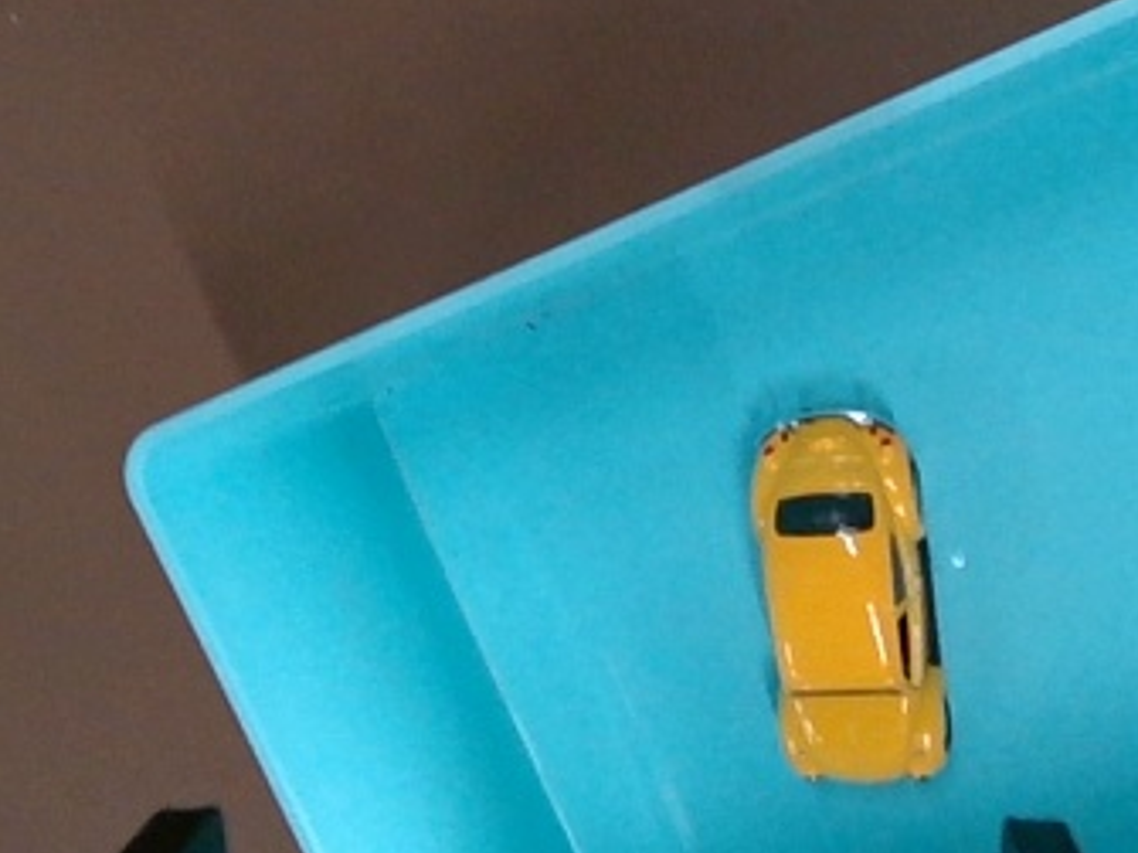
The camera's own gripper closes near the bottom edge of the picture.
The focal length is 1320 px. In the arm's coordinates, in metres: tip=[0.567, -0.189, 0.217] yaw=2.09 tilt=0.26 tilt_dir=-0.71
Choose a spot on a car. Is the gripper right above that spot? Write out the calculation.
Car: pixel (850, 643)
Spot straight below the gripper: (840, 447)
Gap right in the image ≈ 0.005 m
Gap up in the image ≈ -0.050 m
Image right, in the arm's axes = (cos(yaw), sin(yaw)) = (cos(2.09), sin(2.09)) = (-0.496, 0.868)
Image up, in the arm's axes = (-sin(yaw), cos(yaw)) = (-0.868, -0.496)
Move = gap right * image right + gap up * image up = 0.005 * (-0.496, 0.868) + (-0.050) * (-0.868, -0.496) = (0.041, 0.029) m
Target = tip + move = (0.567, -0.189) + (0.041, 0.029) = (0.608, -0.160) m
Distance to move = sqrt(0.041^2 + 0.029^2) = 0.050 m
Lined up (within 0.02 m)? 0.050 >= 0.02, so no
